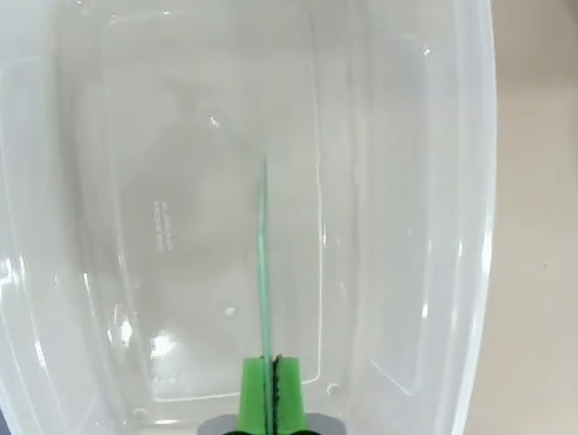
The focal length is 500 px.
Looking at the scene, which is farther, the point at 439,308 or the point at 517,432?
the point at 517,432

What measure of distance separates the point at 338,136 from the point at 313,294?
0.315 ft

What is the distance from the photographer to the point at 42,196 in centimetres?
24.8

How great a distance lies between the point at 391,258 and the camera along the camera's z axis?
291 millimetres

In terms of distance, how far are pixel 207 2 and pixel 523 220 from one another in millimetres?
246

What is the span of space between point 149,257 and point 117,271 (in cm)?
2.0

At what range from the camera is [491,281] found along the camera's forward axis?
1.074 feet

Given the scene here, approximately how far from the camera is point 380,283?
301 mm

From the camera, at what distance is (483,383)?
353 millimetres

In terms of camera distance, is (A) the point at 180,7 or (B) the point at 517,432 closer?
(A) the point at 180,7

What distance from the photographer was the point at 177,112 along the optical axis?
0.837 feet

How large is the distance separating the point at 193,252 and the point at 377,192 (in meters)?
0.111

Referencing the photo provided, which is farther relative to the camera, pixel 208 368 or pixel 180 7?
pixel 208 368

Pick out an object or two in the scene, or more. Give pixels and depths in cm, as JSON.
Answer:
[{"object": "box floor", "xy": [162, 145], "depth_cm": 25.8}, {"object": "PCB", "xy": [265, 256], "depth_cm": 28.0}]

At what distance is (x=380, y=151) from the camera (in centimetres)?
27.9

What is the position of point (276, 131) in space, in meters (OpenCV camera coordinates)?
(-0.007, -0.047, 0.269)

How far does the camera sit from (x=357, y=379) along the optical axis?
1.054 ft

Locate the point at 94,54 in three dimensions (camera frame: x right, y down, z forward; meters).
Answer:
(-0.101, -0.086, 0.238)
